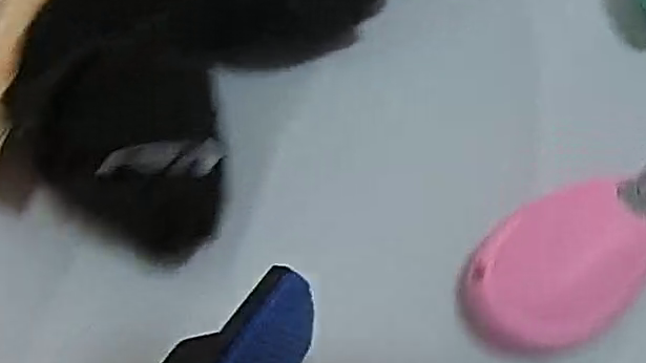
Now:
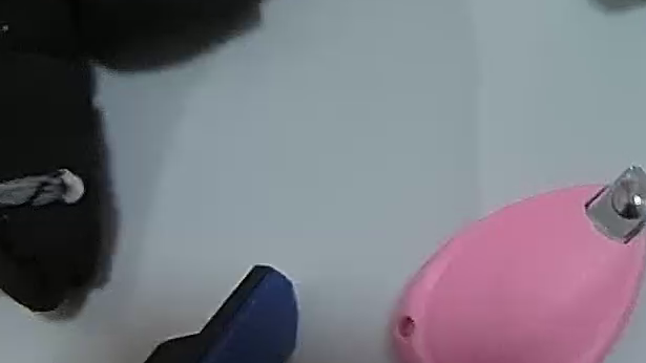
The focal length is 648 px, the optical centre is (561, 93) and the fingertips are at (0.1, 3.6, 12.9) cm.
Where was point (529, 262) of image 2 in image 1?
[574, 230]
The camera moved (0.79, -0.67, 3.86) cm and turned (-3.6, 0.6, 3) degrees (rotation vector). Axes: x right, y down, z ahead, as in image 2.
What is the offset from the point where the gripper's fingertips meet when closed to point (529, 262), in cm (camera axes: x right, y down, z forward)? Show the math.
In image 1: (574, 230)
Lens distortion: small
With the camera's turn undone = (574, 230) rotated by (3.6, -0.6, -3) degrees = (573, 187)
Shift in y = 187 - 262 = -75 px
Pixels from centre = 187 - 93 = 94 px
Depth = (focal length * move down - pixels from centre * move ahead) / shift = (648 * (-0.67) - 94 * 3.86) / (-75) = (-434.16 - 362.84) / (-75) = -797 / (-75) = 10.6 cm
Right of the camera = (x - centre x) * depth / focal length = (529 - 561) * 10.6 / 648 = -0.5 cm
Down from the camera = (y - centre y) * depth / focal length = (262 - 93) * 10.6 / 648 = 2.8 cm
From the fingertips = (right, down, depth) - fingertips = (-0.5, 2.8, 10.6) - (0.1, 3.6, 12.9) = (-0.6, -0.8, -2.3) cm
Between the fingers? maybe
